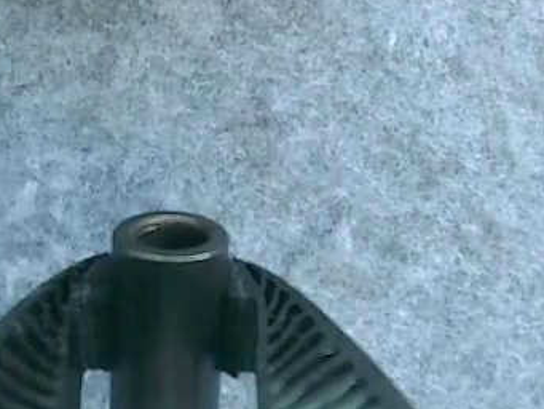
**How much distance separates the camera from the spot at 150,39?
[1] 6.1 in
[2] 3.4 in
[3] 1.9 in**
[1]

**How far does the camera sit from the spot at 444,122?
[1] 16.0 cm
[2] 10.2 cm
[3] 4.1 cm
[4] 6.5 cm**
[1]

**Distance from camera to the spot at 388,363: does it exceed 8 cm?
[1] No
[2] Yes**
[2]

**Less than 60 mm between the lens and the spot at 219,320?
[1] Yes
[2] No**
[2]

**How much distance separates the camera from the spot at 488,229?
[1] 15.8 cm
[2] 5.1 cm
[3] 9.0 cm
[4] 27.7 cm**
[1]

